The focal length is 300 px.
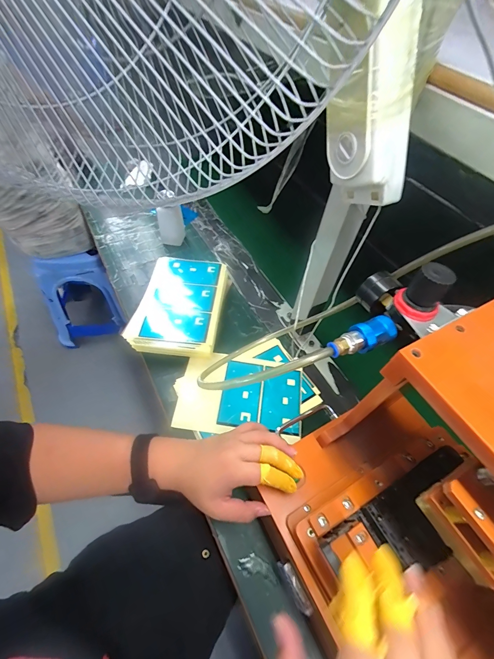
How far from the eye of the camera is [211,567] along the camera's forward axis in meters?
0.444

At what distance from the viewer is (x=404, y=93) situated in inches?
10.82

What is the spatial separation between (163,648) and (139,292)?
0.609m

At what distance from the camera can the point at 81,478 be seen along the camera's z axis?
366 millimetres

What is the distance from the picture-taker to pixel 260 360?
1.958ft

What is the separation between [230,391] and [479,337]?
397 millimetres

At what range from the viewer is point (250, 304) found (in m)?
0.694

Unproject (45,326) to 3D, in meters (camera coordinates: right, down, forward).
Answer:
(-0.915, -0.012, 1.351)

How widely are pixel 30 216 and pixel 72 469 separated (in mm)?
879

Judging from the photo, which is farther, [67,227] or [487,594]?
[67,227]

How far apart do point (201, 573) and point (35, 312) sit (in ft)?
4.303

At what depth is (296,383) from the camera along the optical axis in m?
0.572

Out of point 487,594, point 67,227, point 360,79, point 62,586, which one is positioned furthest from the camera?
point 67,227

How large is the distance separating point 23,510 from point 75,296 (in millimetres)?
1348

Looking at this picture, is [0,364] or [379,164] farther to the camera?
[0,364]

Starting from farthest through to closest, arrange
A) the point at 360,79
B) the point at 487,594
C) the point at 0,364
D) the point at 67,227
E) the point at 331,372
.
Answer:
the point at 0,364, the point at 67,227, the point at 331,372, the point at 487,594, the point at 360,79

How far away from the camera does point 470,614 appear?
30.8 centimetres

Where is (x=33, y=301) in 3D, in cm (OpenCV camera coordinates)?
(-91.6, -11.9, 127.4)

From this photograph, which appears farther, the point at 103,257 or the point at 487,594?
the point at 103,257

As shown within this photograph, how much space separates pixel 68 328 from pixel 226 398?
43.84 inches

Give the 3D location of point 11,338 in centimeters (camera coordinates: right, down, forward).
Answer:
(-120.9, 4.8, 152.6)

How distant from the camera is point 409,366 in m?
0.216

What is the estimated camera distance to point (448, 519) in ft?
0.736
